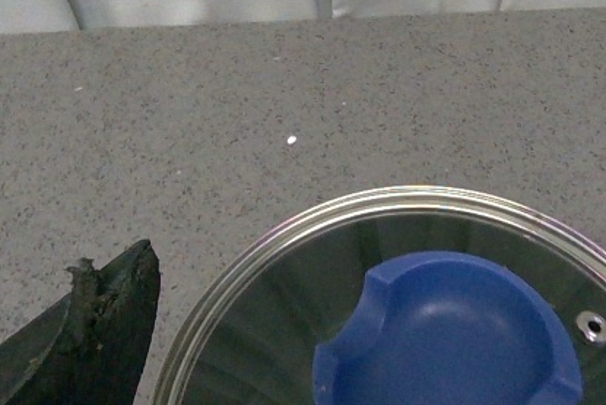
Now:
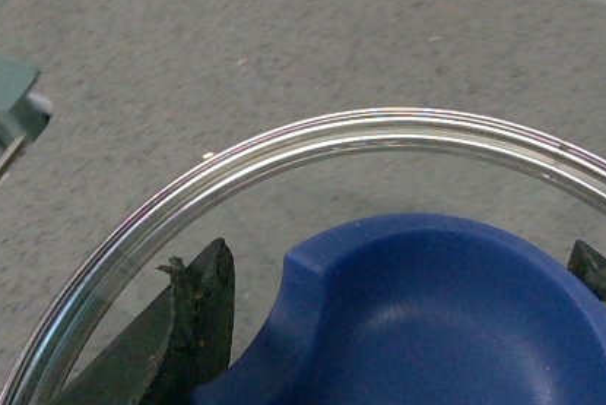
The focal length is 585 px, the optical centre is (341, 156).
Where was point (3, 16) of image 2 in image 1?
out of view
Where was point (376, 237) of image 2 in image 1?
moved
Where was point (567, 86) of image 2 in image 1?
[187, 104]
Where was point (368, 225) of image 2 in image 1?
moved
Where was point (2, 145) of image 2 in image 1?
out of view
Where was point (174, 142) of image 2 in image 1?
out of view
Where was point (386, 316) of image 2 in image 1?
moved
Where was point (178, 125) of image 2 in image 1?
out of view
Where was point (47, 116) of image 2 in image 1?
out of view
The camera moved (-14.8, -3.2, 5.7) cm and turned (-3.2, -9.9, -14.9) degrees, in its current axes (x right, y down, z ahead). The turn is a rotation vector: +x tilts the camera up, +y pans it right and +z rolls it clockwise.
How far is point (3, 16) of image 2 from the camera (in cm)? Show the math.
Same point in image 1: out of view, so can't triangulate
Depth by eye ≈ 38.0 cm
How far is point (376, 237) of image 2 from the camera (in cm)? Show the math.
Same point in image 1: it moved, so can't triangulate
Depth by eye ≈ 8.3 cm
